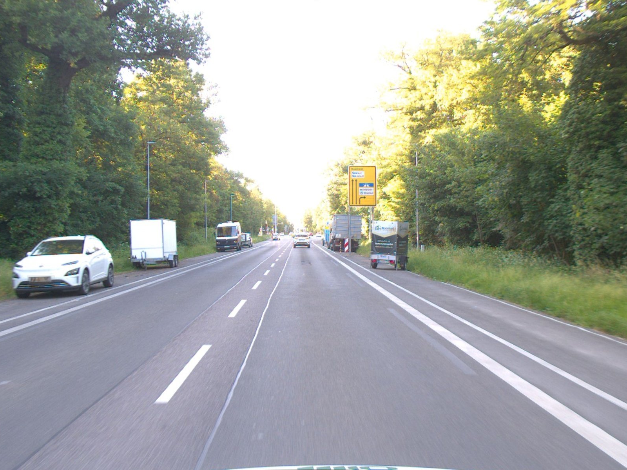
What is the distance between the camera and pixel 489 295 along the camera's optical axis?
1684 centimetres

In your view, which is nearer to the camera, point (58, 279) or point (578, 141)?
point (58, 279)

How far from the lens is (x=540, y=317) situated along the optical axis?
12.4 metres

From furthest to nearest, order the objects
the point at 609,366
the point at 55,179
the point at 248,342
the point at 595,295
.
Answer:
1. the point at 55,179
2. the point at 595,295
3. the point at 248,342
4. the point at 609,366

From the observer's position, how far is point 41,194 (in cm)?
2872

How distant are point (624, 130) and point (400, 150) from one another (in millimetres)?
35183

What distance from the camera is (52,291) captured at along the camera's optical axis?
16.3 metres

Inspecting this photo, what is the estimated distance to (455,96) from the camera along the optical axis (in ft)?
169

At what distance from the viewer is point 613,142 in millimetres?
22405

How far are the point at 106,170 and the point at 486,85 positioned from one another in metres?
32.9

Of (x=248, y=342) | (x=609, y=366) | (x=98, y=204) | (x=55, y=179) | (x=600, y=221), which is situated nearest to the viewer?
(x=609, y=366)

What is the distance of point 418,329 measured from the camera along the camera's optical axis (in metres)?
10.5

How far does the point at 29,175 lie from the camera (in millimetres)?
27943

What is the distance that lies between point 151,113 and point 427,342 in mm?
54648

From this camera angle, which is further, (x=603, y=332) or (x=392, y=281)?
(x=392, y=281)

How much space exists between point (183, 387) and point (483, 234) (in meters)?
36.1

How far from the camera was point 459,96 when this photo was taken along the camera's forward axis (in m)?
51.4

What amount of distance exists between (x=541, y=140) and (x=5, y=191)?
962 inches

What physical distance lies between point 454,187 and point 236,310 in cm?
3055

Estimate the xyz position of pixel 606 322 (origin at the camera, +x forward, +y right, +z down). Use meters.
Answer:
(11.01, 5.10, 1.46)

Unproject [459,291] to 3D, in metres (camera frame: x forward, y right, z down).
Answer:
(18.21, 4.20, 1.54)

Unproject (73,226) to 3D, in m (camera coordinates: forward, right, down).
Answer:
(40.15, -15.25, -0.48)

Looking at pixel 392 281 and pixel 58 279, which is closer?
pixel 58 279
